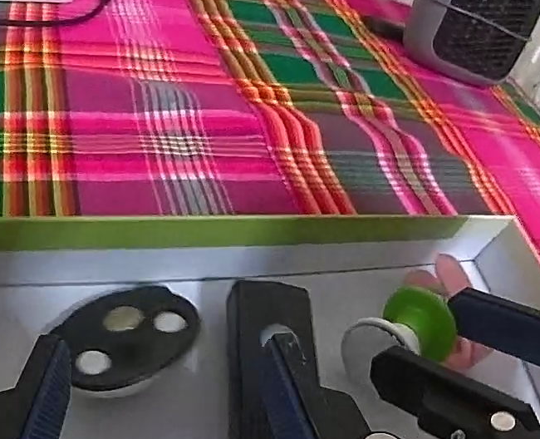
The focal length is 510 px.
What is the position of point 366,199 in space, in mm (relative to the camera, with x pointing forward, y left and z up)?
(258, -50, 10)

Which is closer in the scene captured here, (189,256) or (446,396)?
(446,396)

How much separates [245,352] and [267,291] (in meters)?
0.024

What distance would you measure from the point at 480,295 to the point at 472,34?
0.285m

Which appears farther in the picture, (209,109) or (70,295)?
(209,109)

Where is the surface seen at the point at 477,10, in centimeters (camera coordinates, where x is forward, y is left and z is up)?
(36.7, -17.5, 16.4)

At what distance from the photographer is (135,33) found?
290 mm

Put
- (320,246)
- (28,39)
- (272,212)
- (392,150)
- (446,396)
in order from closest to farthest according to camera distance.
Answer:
(446,396), (320,246), (272,212), (28,39), (392,150)

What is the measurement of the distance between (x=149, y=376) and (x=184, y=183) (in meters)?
0.103

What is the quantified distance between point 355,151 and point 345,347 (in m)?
0.130

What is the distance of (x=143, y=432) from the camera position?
14.2 centimetres

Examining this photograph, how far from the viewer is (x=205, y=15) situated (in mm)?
334

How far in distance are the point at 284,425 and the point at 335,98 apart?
246mm

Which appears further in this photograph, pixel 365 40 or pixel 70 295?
pixel 365 40

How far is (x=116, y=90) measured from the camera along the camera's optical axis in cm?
24.2

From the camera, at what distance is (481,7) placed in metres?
0.364

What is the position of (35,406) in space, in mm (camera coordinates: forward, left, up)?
(83, 42, -35)

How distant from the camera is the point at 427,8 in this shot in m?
0.376

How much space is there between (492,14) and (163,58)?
10.86 inches

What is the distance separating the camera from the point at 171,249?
0.546 feet

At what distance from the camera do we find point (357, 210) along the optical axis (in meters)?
0.249

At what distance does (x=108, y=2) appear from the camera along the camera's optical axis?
30.6cm

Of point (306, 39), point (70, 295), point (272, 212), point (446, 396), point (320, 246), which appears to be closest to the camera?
point (446, 396)
